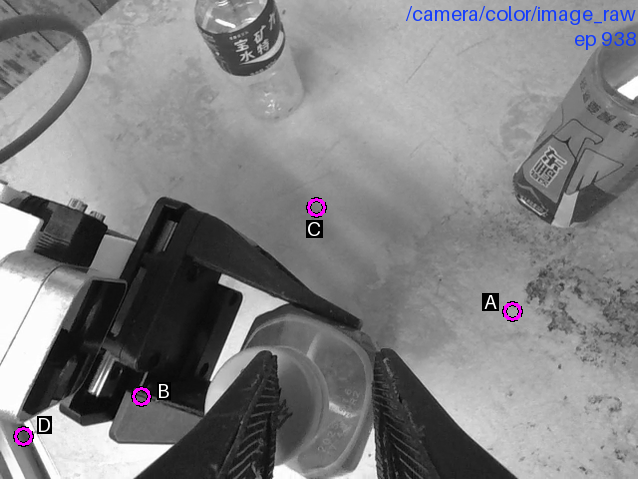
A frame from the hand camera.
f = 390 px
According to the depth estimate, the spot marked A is 0.301 m from the camera.
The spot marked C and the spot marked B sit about 0.232 m from each other.
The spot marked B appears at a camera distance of 0.160 m.
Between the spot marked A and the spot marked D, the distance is 0.433 m.
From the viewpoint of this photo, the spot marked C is 0.360 m away.
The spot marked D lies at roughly 0.345 m from the camera.
